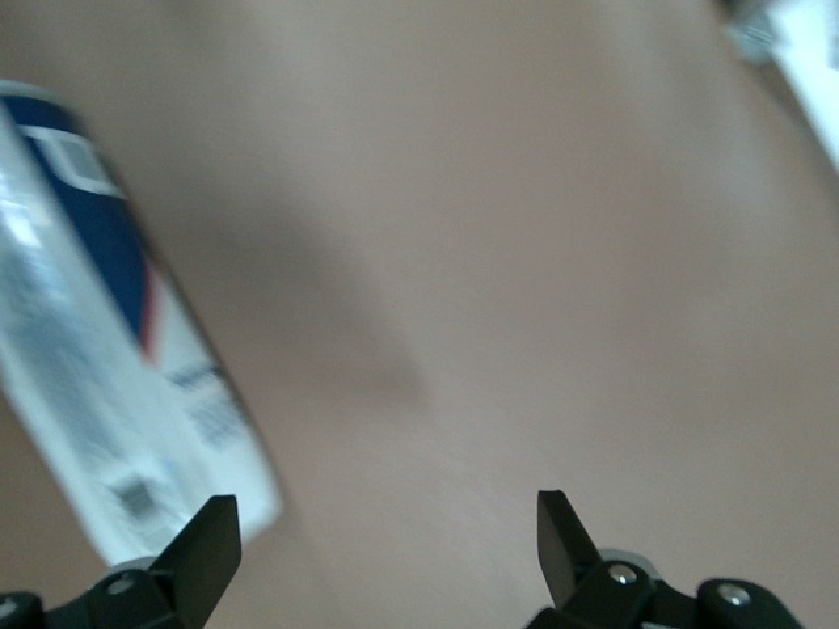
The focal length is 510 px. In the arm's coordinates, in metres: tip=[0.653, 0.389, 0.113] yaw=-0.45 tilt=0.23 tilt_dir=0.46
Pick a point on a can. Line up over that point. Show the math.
Can: at (123, 399)
Where the gripper would land: (371, 441)
Error right in the picture: about -0.107 m
Error up in the picture: about 0.029 m
Picture right, in the arm's axes = (cos(yaw), sin(yaw)) = (cos(-0.45), sin(-0.45)) = (0.900, -0.435)
Picture up, in the arm's axes = (-sin(yaw), cos(yaw)) = (0.435, 0.900)
Move = error right * picture right + error up * picture up = -0.107 * (0.900, -0.435) + 0.029 * (0.435, 0.900) = (-0.084, 0.073) m
Target = tip + move = (0.653, 0.389) + (-0.084, 0.073) = (0.569, 0.462) m
Length of the move = sqrt((-0.084)^2 + 0.073^2) = 0.111 m
Lined up already (within 0.02 m)? 0.111 >= 0.02, so no
